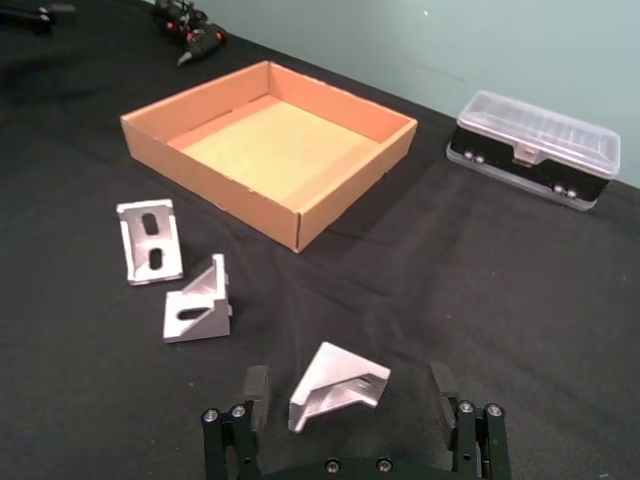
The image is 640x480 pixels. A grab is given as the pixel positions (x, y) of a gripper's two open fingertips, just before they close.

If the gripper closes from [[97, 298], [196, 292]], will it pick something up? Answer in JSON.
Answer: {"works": false, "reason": "misses"}

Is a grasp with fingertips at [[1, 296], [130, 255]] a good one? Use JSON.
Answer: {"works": false, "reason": "finger_hits_object"}

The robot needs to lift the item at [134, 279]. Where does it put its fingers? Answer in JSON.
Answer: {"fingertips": [[109, 259], [195, 246]]}

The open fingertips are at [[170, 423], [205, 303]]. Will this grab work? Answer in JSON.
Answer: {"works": false, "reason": "finger_hits_object"}

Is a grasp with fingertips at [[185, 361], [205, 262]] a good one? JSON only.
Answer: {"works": true}

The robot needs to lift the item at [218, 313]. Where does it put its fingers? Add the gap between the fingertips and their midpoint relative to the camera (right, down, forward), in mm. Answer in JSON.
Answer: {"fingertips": [[184, 270], [234, 349]], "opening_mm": 71, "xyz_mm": [-71, 42, 250]}

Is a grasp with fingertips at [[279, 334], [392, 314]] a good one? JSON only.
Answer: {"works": false, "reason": "misses"}

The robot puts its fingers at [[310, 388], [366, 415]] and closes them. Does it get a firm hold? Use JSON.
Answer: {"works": false, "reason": "finger_hits_object"}

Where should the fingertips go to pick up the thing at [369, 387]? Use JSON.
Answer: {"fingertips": [[259, 420], [399, 384]]}

